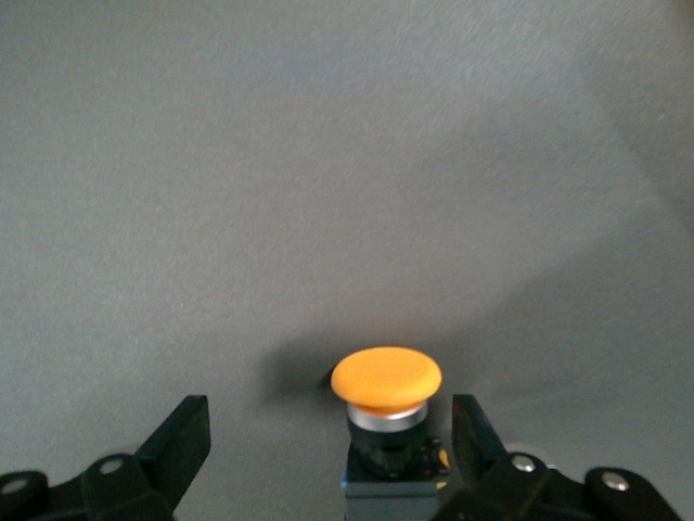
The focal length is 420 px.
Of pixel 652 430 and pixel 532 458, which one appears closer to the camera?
pixel 532 458

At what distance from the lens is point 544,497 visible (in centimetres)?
9.5

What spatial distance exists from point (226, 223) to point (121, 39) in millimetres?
81

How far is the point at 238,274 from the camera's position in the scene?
17.0 cm

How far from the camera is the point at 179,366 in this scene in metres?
0.176

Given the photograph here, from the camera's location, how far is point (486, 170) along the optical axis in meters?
0.161

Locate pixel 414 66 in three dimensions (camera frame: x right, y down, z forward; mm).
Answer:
(24, -74, 158)

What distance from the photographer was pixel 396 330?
0.557 feet

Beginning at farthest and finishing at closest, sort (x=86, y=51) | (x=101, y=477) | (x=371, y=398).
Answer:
(x=86, y=51) > (x=371, y=398) > (x=101, y=477)

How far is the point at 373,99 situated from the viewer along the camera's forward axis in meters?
0.160

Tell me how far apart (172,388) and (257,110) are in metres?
0.120

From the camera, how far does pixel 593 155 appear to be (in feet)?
0.519

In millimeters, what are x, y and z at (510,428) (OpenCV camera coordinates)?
(66, 69, 172)

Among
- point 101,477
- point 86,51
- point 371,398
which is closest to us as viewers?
point 101,477

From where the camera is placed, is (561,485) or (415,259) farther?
(415,259)

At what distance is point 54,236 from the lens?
0.171 m

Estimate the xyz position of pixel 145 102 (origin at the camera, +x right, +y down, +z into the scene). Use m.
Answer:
(-0.080, -0.063, 0.164)

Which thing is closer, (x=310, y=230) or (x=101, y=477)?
(x=101, y=477)

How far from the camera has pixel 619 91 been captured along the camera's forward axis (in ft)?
0.509

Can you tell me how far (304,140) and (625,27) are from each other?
12.5 centimetres

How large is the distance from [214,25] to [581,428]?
0.217 meters

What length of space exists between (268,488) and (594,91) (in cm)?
20.7

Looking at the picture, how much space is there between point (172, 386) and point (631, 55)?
22.2 cm
